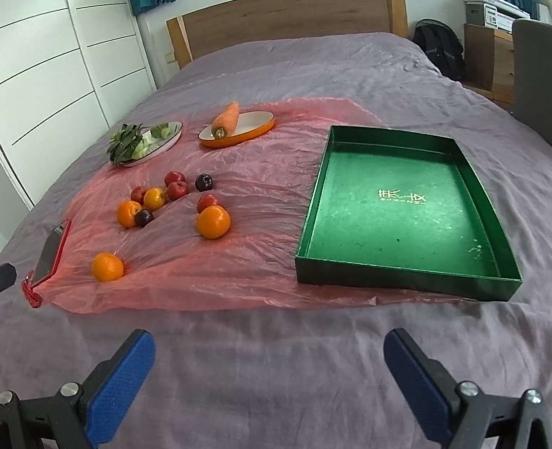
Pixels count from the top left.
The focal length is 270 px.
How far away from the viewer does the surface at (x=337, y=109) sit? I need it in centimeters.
52.1 cm.
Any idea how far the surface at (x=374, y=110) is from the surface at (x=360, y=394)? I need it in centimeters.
58.7 cm.
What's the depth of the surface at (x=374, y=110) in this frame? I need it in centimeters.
56.7 cm.
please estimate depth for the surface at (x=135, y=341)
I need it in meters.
0.088 m.
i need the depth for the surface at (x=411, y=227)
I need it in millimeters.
280 mm.
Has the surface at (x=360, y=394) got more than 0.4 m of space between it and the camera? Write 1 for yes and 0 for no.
0
